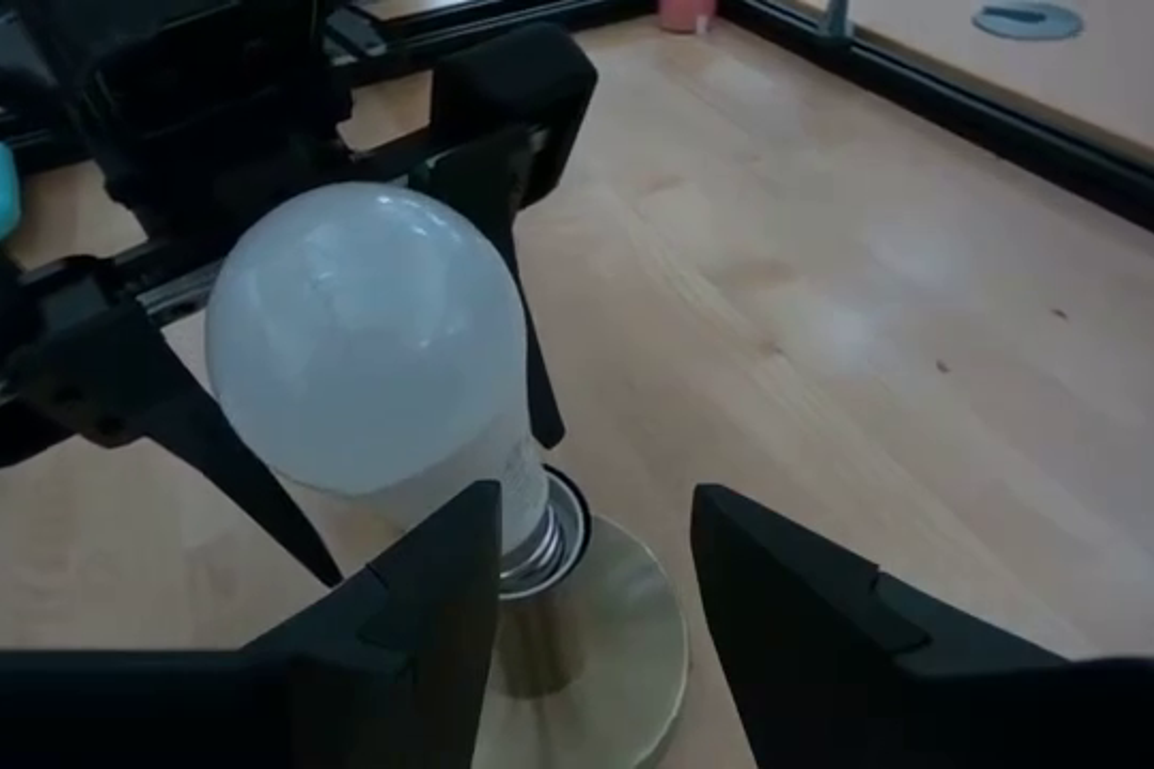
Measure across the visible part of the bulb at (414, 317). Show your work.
Actual span ≈ 4.7 cm
Edge pixels: (337, 494), (459, 214)
Apparent span = √((459 − 337)² + (494 − 214)²) = 305 px
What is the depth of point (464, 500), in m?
0.096
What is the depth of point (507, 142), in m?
0.186
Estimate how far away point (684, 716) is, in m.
0.210
